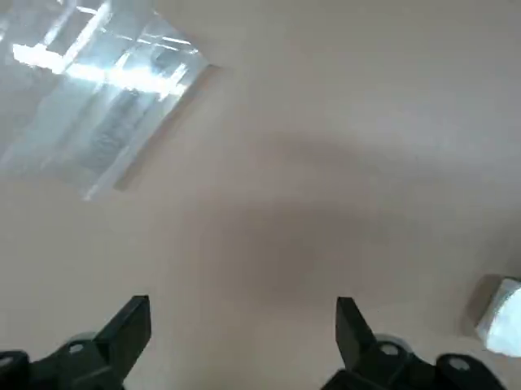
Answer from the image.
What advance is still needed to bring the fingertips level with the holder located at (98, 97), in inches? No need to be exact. 11 in
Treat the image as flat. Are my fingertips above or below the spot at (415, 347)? above
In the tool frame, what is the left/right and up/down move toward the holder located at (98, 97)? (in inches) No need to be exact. left: 9 in / up: 6 in
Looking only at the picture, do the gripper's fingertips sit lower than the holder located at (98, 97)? yes
